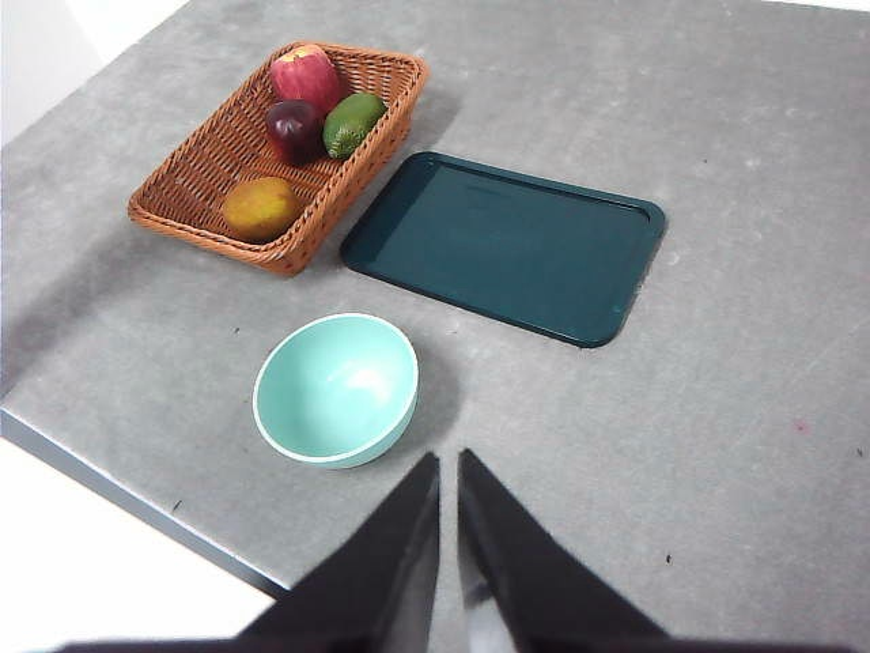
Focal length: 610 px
- what is distance between the counter @ <761, 410> and the dark purple fruit @ <295, 129>
Roughly is fine. Don't use digits.
- forty-eight centimetres
- how long is the green fruit @ <355, 123> actually, not in the image
Roughly is fine. Don't use digits.
- seven centimetres
- What's the depth to the yellow-brown fruit @ <260, 207>? Roughly is fine. Don't use digits.
- fifty-six centimetres
- If I'm looking through this camera, how far away is the red apple @ <309, 71>? Roughly is fine. Don't use digits.
- sixty-three centimetres
- Measure the width of the green fruit @ <355, 123> from the image. Roughly is fine. Don't use digits.
- four centimetres
- Please compute the straight-line distance between the yellow-brown fruit @ <260, 207> and the green fruit @ <355, 123>. Roughly is fine. Don't use digits.
- thirteen centimetres
